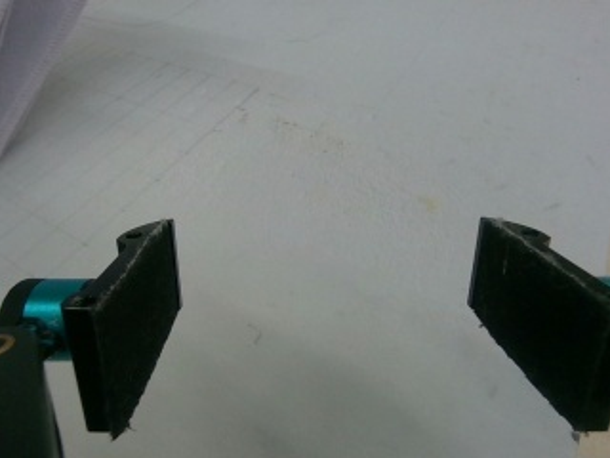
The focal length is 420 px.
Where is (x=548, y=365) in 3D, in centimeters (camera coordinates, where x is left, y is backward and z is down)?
(-4.4, -7.8, 2.5)

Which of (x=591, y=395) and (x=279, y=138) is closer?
(x=591, y=395)

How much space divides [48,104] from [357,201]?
21.5cm

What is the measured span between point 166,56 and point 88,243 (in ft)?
0.57

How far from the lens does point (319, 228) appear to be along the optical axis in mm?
185

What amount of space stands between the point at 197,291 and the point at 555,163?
18.1 cm

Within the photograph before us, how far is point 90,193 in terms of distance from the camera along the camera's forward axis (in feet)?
0.67

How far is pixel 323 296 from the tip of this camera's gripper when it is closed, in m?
0.05

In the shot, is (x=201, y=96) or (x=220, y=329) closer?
(x=220, y=329)

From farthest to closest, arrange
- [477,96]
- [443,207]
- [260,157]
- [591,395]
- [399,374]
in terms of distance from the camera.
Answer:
[477,96]
[260,157]
[443,207]
[399,374]
[591,395]

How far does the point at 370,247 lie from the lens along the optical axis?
178 mm

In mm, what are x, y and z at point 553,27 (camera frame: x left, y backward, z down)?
(-174, -299, -142)

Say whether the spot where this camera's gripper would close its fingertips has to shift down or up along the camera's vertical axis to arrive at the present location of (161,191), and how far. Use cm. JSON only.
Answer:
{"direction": "up", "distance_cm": 2.5}

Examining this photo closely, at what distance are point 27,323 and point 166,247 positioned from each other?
3.2 centimetres

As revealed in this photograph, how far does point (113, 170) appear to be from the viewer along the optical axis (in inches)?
8.46

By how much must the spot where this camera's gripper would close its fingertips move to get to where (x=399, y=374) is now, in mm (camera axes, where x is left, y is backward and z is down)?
(-29, -29, 43)

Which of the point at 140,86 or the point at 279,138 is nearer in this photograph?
the point at 279,138

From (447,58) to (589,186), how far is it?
12.7cm

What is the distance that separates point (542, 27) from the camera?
30.0 cm

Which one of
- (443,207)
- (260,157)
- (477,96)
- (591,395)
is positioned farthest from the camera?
(477,96)

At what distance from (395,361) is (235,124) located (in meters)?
0.16

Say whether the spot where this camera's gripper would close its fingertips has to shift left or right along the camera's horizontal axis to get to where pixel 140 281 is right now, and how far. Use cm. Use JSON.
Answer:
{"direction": "left", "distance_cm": 3.5}

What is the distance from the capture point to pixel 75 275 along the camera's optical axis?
172mm

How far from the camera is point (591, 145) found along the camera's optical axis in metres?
0.22

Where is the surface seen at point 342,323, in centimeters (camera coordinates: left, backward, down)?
(-1.4, -15.5, 3.5)

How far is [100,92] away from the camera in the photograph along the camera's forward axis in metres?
0.27

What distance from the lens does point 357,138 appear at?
22.6cm
